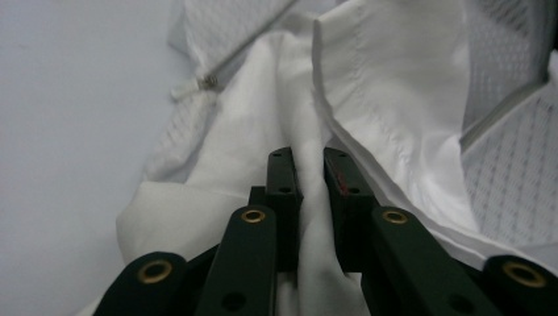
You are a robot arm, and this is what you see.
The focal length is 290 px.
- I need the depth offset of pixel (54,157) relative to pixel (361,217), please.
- 7.1 cm
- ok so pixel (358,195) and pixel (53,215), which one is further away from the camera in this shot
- pixel (53,215)
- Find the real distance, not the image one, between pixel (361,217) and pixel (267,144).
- 6.9 cm
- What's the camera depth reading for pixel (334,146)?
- 12.1 cm
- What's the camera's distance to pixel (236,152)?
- 13.3 cm
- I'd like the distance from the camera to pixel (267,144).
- 13.7 cm
